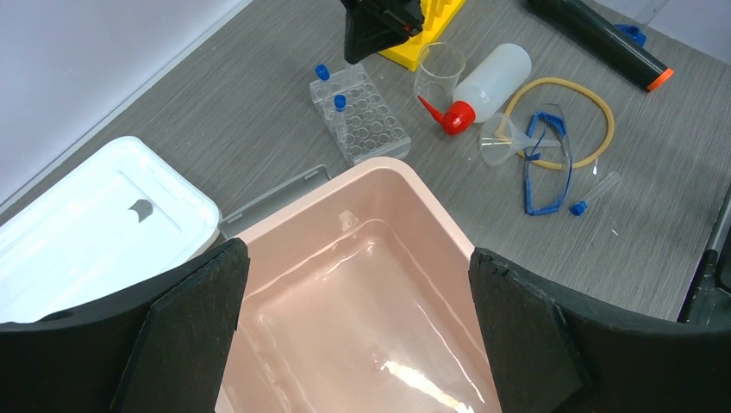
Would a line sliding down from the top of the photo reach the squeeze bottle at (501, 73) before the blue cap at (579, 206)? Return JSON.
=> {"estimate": "yes"}
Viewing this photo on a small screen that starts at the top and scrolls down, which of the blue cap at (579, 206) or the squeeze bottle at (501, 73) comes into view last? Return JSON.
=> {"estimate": "the blue cap"}
